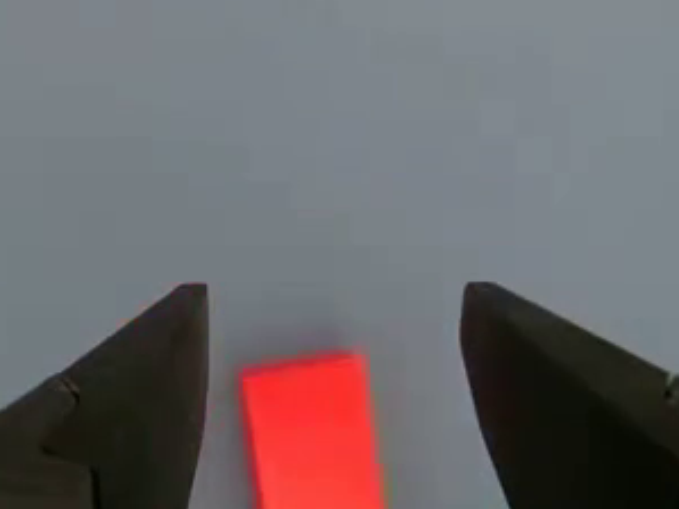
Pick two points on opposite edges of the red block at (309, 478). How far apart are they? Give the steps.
True span ~ 3.0 cm
Endpoints: (256, 486), (380, 469)
Apparent span = sqrt((380 - 256)**2 + (486 - 469)**2) = 125 px
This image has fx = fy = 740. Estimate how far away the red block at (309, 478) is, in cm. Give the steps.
Distance from the camera = focal length * true span / apparent span = 740 * 3.0 / 125 = 17.8 cm
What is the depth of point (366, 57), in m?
0.195
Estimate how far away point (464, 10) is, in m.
0.201
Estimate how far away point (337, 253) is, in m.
0.190
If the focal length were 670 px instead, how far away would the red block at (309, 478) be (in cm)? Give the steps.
Distance from the camera = focal length * true span / apparent span = 670 * 3.0 / 125 = 16.1 cm
